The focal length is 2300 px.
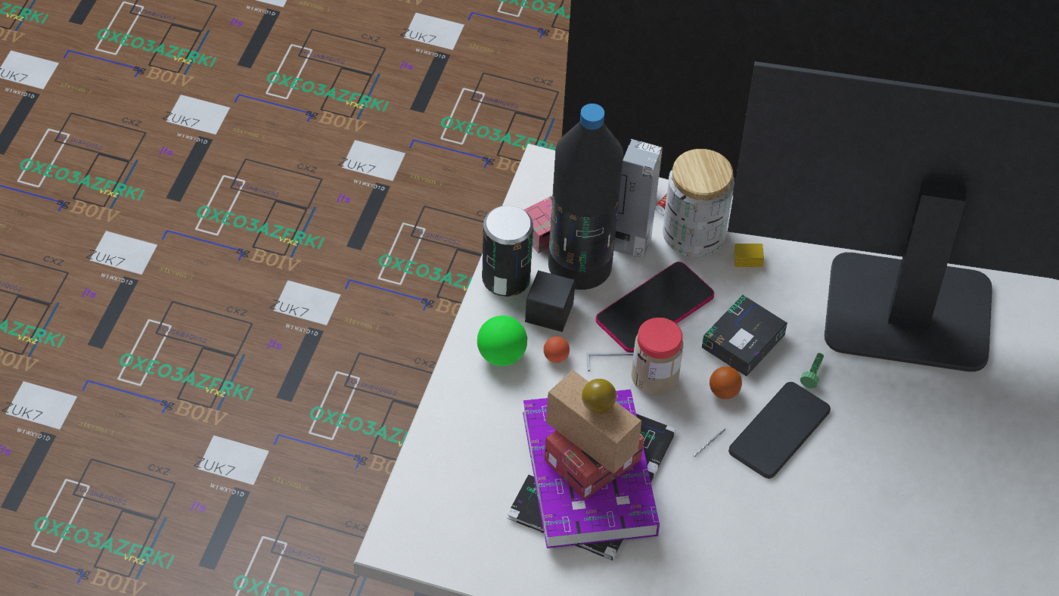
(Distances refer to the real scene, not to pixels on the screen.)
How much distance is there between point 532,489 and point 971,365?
0.619 m

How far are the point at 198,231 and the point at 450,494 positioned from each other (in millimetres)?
1467

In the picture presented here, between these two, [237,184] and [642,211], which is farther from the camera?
[237,184]

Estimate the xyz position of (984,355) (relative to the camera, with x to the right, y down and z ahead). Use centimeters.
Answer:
(60.7, 7.6, 306.9)

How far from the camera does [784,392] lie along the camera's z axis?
302.3cm

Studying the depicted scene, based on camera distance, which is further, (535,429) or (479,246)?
(479,246)

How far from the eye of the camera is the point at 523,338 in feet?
9.879

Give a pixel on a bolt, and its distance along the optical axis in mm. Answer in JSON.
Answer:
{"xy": [811, 375], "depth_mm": 3022}

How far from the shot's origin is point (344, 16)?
15.056 ft

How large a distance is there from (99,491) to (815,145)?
1.576 meters

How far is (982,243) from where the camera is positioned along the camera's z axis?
117.20 inches

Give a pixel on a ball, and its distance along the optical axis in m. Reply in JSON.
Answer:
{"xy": [501, 340], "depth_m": 2.995}

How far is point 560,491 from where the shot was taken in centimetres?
288.4

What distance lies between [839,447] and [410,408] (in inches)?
47.39

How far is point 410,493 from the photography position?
2.919 metres

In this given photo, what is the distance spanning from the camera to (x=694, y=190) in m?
3.060

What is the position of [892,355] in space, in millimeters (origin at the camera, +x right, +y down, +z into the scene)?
(484, 76, 3064)

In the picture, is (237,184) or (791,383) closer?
(791,383)

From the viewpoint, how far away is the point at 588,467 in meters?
2.845
